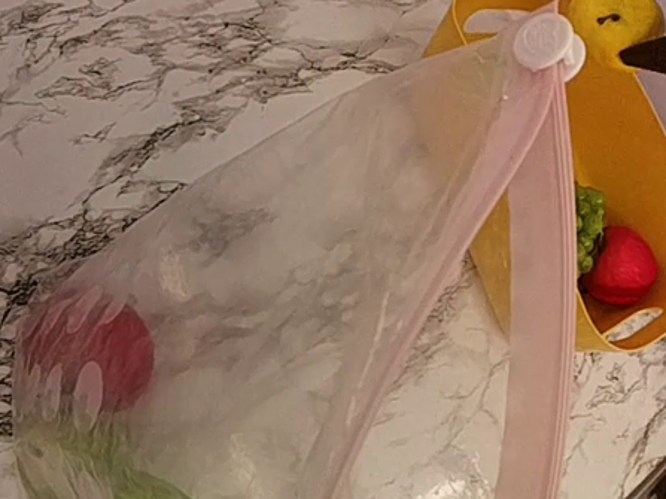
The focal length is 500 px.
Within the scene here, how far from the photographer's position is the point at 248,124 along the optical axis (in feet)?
1.285

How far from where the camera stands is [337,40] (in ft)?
1.461

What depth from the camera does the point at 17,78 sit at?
0.339 metres

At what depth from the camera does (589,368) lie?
44.1 cm

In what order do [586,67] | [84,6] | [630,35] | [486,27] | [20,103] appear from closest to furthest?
1. [630,35]
2. [20,103]
3. [84,6]
4. [486,27]
5. [586,67]

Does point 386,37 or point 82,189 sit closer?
point 82,189

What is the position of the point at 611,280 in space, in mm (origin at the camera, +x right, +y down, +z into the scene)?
(253, 26, 409)

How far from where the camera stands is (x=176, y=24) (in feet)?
1.304

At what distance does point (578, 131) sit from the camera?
1.587 feet

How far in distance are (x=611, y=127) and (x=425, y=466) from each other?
36.9 centimetres

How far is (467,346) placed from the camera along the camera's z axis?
15.71 inches

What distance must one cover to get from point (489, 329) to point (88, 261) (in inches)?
12.63

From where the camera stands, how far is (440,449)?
36.9cm

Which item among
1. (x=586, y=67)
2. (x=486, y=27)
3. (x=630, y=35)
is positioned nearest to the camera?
(x=630, y=35)

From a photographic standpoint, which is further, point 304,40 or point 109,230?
point 304,40

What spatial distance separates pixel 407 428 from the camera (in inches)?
14.36

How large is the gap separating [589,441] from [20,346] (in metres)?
0.494

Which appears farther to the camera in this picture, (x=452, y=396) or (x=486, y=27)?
(x=486, y=27)

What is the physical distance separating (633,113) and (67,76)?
51.0cm

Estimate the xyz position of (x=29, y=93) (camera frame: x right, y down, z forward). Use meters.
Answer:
(-0.241, -0.129, 0.340)

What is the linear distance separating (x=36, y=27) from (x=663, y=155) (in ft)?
1.898

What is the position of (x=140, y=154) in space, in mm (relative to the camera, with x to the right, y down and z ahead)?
(-144, -73, 356)

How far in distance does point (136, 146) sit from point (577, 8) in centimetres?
34.6
